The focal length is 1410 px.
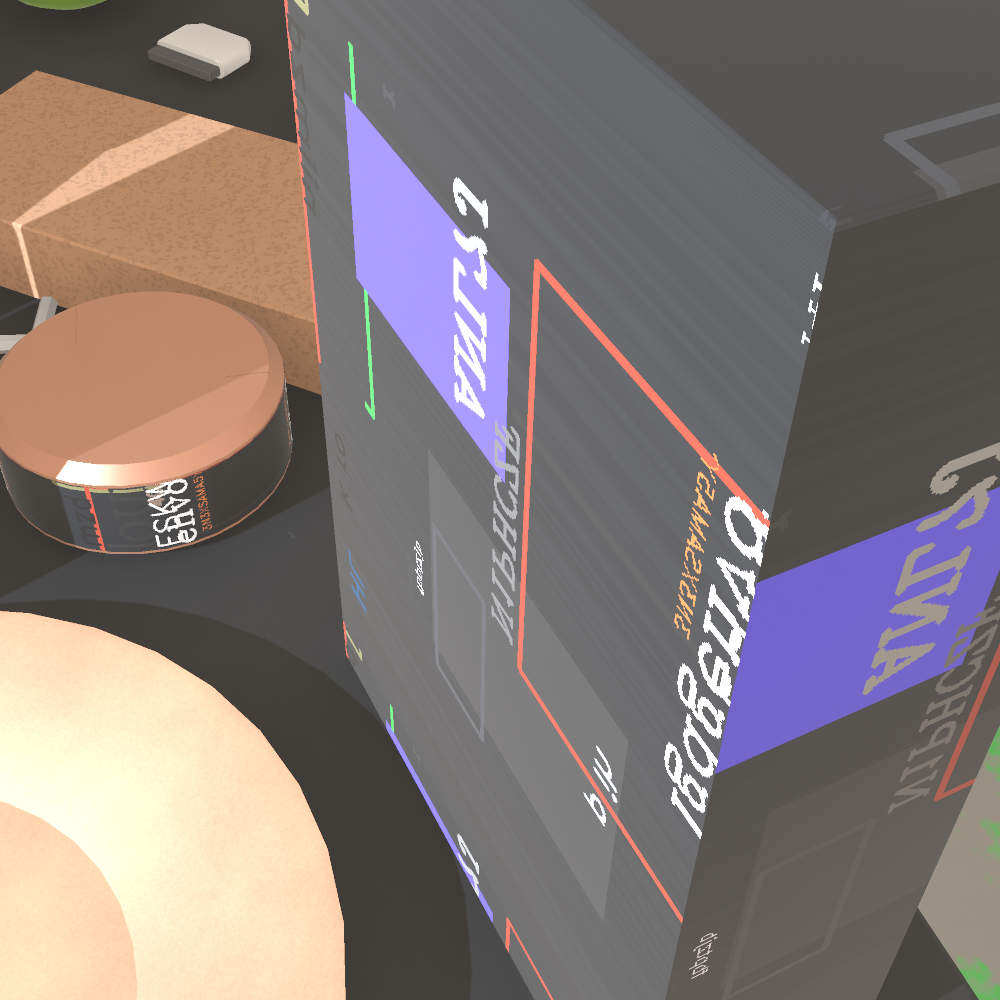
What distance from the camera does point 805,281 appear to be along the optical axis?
0.434 feet

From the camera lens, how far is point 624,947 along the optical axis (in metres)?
0.243

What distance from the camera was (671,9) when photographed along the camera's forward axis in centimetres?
15.4

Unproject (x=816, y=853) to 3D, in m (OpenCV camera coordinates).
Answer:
(0.049, 0.055, 0.221)

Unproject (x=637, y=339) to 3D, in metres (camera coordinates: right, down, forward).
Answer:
(0.016, -0.019, 0.167)

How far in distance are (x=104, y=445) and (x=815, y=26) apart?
0.899ft

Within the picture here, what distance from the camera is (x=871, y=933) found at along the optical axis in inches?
10.20

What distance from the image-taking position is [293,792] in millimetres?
327

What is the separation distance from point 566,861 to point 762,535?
0.121 m

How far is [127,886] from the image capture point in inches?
12.74

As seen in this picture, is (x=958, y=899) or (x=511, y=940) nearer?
(x=511, y=940)

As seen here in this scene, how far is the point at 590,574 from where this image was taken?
0.667 ft

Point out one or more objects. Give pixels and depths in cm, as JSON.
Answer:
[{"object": "plug", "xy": [202, 51], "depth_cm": 59.3}]

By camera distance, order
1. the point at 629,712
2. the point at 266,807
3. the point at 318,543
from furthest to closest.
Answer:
the point at 318,543
the point at 266,807
the point at 629,712

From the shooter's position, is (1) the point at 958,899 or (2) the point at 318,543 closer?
(2) the point at 318,543

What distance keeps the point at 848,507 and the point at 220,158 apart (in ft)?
1.257

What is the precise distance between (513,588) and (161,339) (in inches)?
8.51

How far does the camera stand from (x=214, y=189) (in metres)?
0.481
